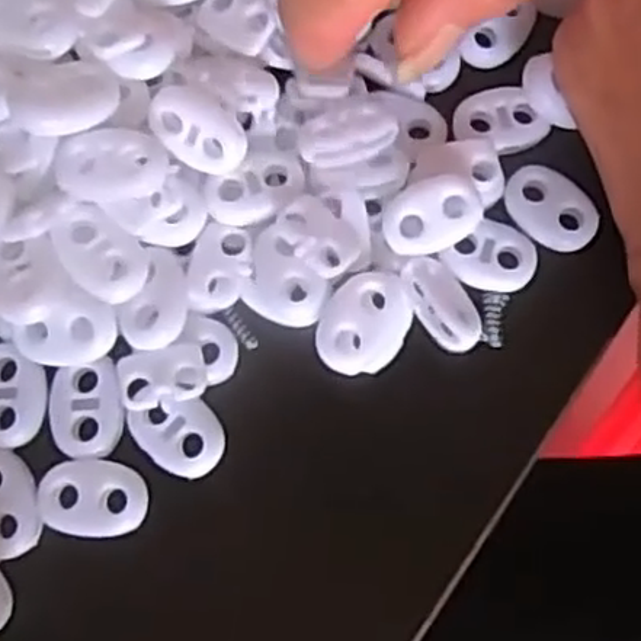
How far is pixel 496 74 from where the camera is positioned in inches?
8.85

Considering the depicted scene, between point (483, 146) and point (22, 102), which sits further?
point (483, 146)

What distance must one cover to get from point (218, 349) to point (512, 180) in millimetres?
76

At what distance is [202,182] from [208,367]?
40mm

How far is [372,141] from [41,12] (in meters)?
0.073

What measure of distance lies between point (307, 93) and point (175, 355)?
0.213 feet

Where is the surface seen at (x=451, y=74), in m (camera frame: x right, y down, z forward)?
(0.031, -0.058, 0.226)

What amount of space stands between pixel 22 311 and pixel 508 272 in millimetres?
103

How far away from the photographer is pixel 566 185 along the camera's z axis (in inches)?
8.53

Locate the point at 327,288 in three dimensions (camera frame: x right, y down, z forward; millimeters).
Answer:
(2, -7, 208)

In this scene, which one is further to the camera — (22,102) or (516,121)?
(516,121)

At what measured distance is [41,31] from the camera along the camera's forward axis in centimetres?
19.8

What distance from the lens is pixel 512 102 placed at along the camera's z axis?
0.728 feet

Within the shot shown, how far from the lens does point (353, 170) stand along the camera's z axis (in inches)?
8.32

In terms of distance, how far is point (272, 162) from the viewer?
21.6 cm

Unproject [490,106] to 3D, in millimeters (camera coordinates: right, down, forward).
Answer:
(39, -49, 222)

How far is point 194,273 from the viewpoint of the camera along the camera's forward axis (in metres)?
0.216

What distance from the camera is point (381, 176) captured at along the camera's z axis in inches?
8.33

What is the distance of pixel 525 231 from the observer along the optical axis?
0.217 meters

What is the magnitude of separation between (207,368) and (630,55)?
10.9cm
